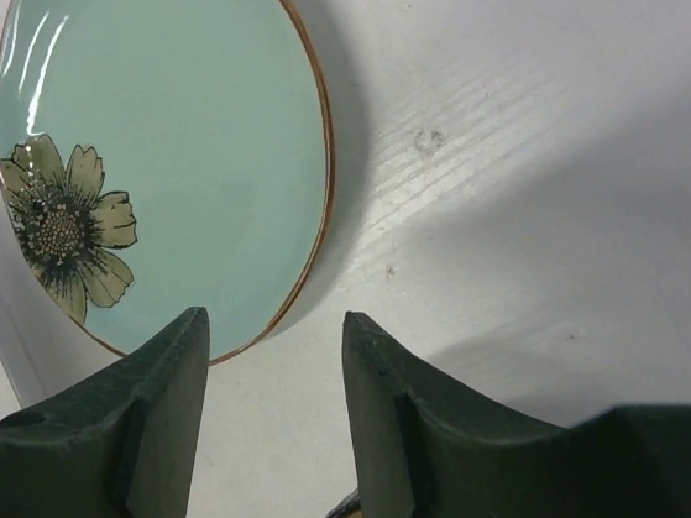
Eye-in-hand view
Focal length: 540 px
### I want to know how far the spot at (522, 254) is from the camera. Answer in centimeters.
19.6

### For this image, determine the depth of the spot at (165, 474). Answer in centimeters.
8.8

### For this image, determine the depth of the spot at (199, 352). Answer in centimeters.
12.5

### From where the camera stands, is the spot at (491, 73) or the spot at (171, 397) closer?
spot at (171, 397)

### Kindly provide the distance between the spot at (165, 474) and the spot at (491, 73). Answer in centimeters.
16.1

